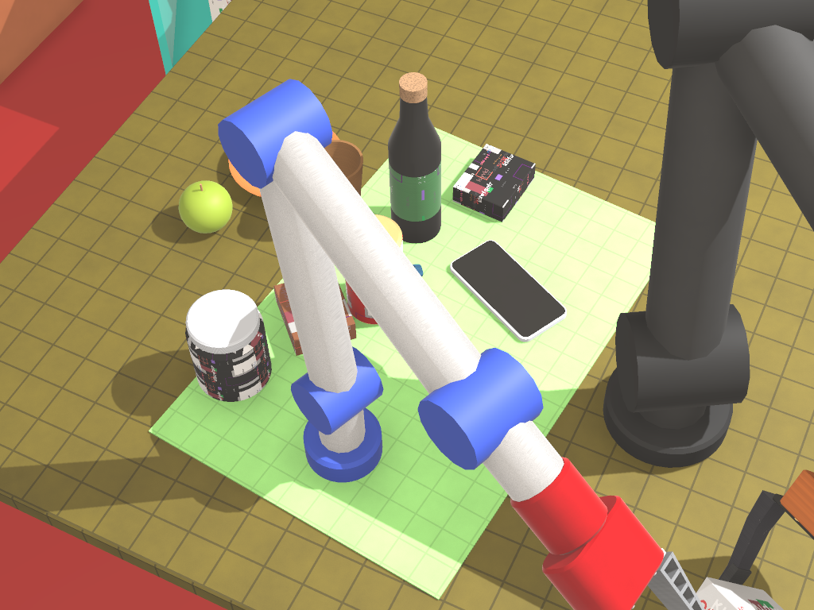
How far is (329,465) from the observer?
4.196 ft

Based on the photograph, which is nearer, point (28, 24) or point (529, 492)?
point (529, 492)

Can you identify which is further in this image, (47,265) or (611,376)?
(47,265)

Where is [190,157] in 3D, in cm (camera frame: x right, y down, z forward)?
(-27.6, -18.8, 159.7)

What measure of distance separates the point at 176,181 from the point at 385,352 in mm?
376

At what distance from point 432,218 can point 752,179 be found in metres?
0.410

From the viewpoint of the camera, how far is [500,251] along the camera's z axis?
1.478 metres

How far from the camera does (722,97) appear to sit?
1.022m

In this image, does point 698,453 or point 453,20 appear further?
point 453,20

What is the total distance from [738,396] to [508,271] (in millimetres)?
333

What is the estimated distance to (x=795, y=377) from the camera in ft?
4.509

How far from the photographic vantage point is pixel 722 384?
1220mm

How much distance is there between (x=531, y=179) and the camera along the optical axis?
154.8 cm

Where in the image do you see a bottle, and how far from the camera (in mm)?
[415, 164], 1391 mm

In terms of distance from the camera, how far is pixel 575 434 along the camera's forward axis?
133.6cm

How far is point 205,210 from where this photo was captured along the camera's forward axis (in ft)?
4.838

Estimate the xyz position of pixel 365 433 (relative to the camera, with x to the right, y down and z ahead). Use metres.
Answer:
(-0.043, 0.133, 1.299)

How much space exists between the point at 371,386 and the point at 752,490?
412mm

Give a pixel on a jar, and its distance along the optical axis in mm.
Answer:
[228, 345], 1286 mm
